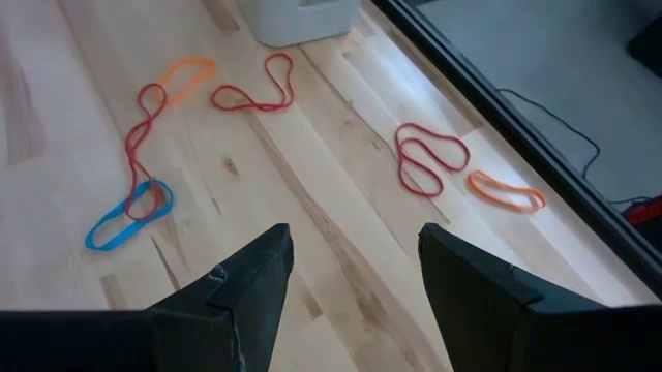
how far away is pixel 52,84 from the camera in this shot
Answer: 12.7 inches
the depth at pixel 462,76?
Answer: 15.3 inches
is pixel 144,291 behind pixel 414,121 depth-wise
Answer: No
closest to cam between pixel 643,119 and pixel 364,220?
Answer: Pixel 364,220
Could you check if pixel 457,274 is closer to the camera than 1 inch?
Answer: No
